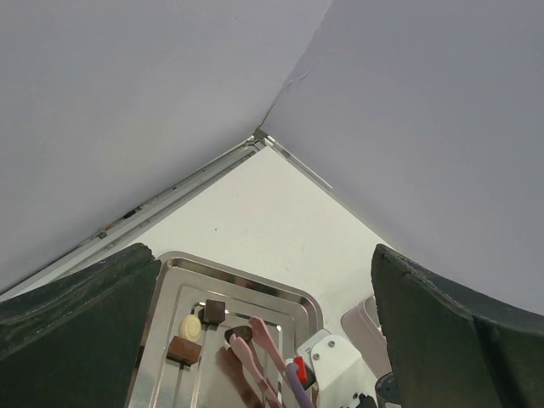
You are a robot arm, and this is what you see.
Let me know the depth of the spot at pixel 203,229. 0.571 m from the camera.
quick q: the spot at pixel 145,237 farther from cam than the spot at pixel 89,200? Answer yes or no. Yes
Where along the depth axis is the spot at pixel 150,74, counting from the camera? 0.367 m, roughly.
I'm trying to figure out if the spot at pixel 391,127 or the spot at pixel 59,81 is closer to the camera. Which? That's the spot at pixel 59,81.
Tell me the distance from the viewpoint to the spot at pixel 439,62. 0.615 m or so.
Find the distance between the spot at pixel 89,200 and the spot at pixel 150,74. ~0.175 m
